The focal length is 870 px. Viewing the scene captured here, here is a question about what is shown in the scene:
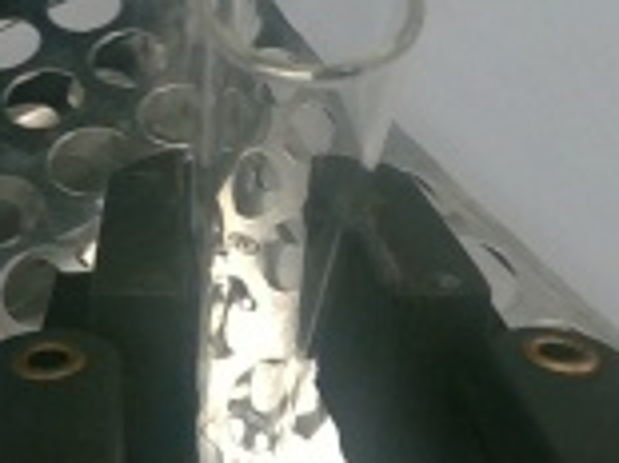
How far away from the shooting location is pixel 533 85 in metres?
0.31

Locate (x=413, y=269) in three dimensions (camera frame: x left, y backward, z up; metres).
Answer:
(-0.009, -0.083, -0.004)

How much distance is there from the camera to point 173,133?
193mm

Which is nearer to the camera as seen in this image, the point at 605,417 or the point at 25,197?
the point at 605,417

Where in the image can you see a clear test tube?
(301, 57)

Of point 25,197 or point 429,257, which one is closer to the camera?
point 429,257

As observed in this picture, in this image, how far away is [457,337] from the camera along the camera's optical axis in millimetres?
82

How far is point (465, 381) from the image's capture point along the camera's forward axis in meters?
0.08

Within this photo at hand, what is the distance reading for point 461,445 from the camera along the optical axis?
0.261ft

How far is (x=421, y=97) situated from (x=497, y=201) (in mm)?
49

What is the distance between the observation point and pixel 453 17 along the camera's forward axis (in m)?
0.33

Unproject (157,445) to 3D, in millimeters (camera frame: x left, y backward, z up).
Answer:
(14, -81, -20)

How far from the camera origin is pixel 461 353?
8.2cm

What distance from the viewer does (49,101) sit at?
0.642ft

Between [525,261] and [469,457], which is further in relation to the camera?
[525,261]

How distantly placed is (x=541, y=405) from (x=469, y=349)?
0.038 ft

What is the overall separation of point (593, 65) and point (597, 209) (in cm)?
6.5
